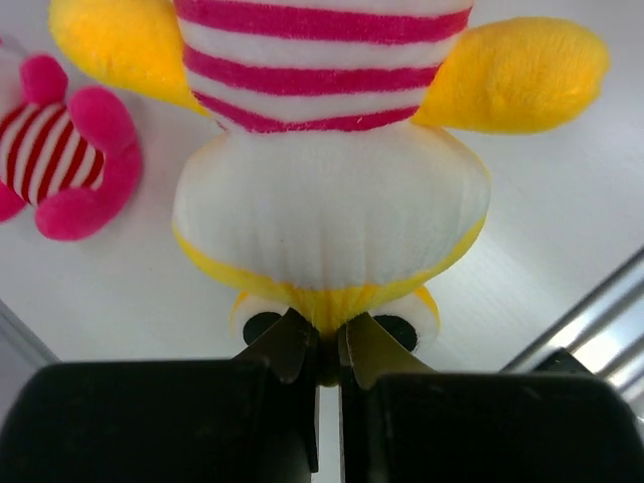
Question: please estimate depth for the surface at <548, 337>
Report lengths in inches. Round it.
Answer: 11 in

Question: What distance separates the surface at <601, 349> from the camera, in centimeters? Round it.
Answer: 28 cm

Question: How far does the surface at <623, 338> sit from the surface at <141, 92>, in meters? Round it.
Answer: 0.33 m

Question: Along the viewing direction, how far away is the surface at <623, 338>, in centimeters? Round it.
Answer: 28 cm

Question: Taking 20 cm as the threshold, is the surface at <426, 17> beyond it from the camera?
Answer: no

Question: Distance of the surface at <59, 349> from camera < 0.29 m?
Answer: no

